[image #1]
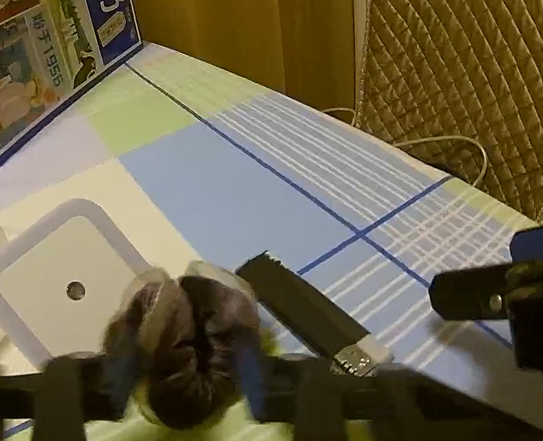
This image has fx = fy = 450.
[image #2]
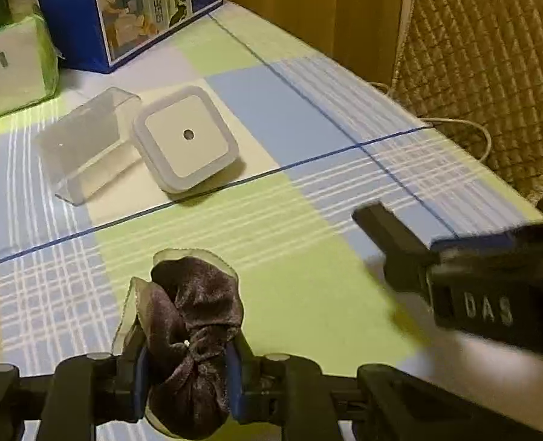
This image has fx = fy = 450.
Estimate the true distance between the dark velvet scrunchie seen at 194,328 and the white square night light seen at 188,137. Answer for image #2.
Around 198mm, point to point.
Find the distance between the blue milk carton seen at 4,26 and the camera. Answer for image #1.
The depth is 303mm.
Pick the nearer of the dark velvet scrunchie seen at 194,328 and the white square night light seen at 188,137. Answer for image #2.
The nearer one is the dark velvet scrunchie.
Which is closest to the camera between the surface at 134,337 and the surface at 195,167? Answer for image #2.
The surface at 134,337 is nearer.
